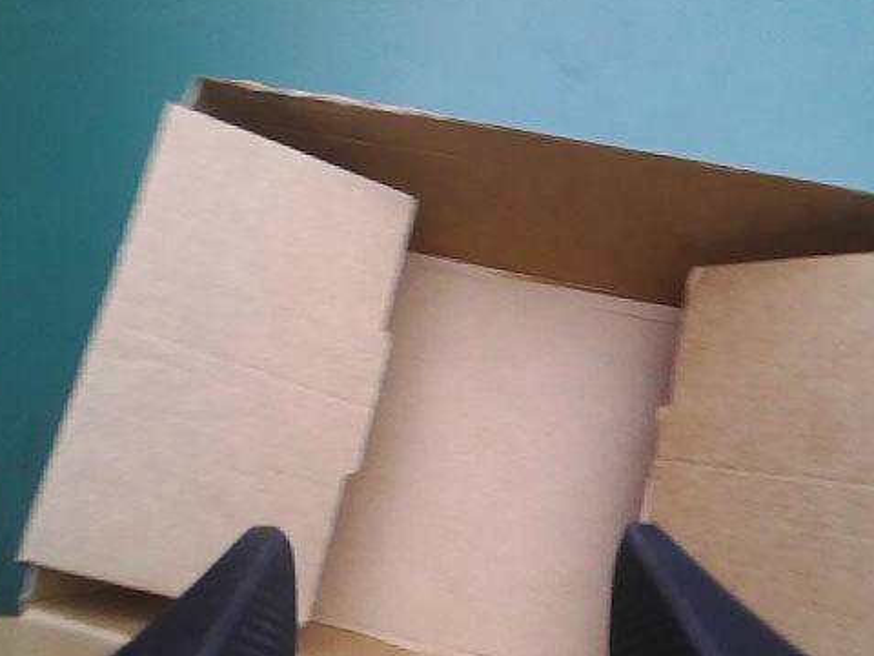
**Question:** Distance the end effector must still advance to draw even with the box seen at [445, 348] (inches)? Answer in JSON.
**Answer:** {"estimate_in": 11.8}

